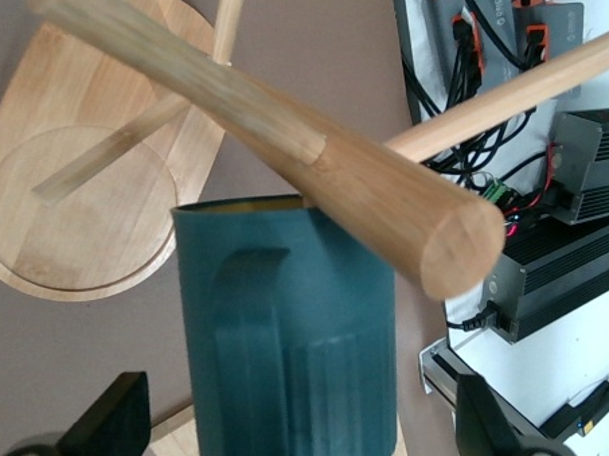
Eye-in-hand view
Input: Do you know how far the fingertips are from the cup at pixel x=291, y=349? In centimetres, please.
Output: 2.4cm
